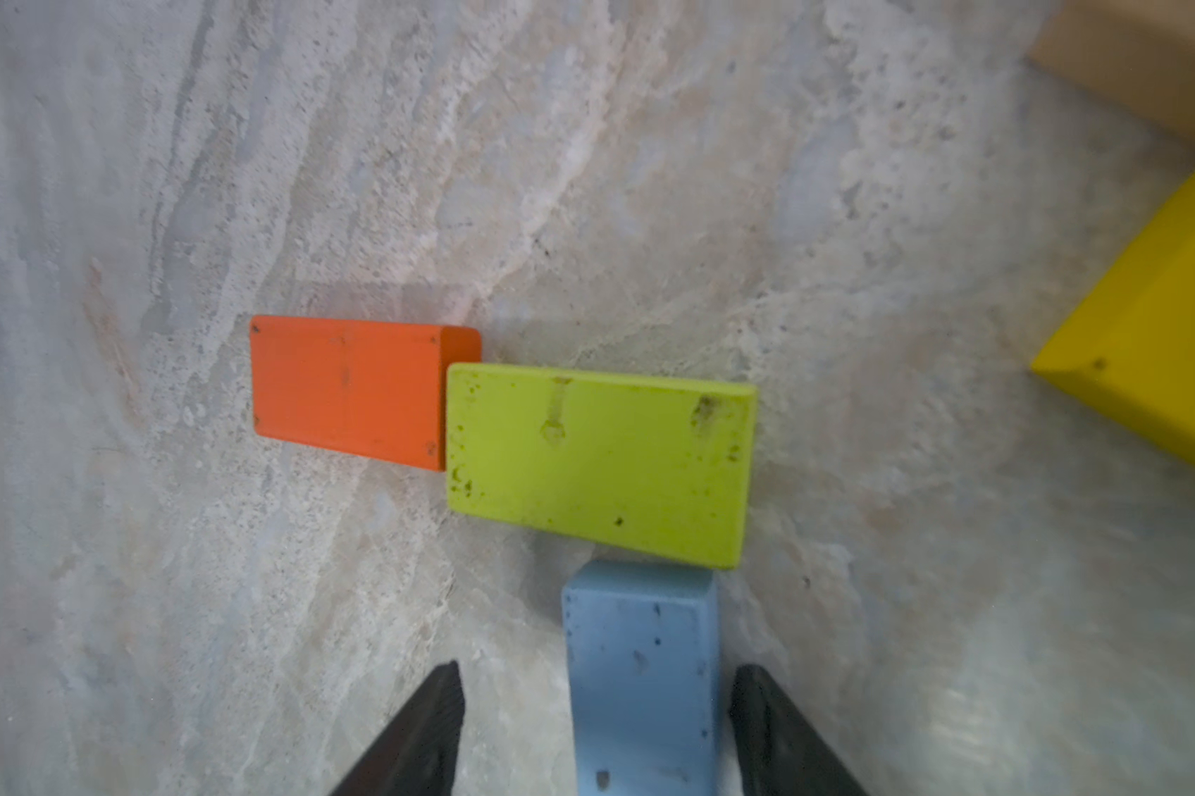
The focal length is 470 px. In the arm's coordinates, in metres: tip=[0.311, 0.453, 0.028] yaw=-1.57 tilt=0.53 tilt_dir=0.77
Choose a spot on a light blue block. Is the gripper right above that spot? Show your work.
Light blue block: pixel (643, 696)
Where the gripper would land: (610, 690)
Gap right in the picture ≈ 0.007 m
Gap up in the picture ≈ 0.001 m
Picture right, in the arm's axes = (cos(yaw), sin(yaw)) = (cos(-1.57), sin(-1.57)) = (0.001, -1.000)
Picture up, in the arm's axes = (-sin(yaw), cos(yaw)) = (1.000, 0.001)
Move = gap right × picture right + gap up × picture up = 0.007 × (0.001, -1.000) + 0.001 × (1.000, 0.001) = (0.001, -0.007) m
Goal = tip + move = (0.311, 0.453) + (0.001, -0.007) = (0.312, 0.446) m
Length of the move = √(0.001² + (-0.007)²) = 0.007 m
Lined up (within 0.02 m)? 0.007 < 0.02, so yes
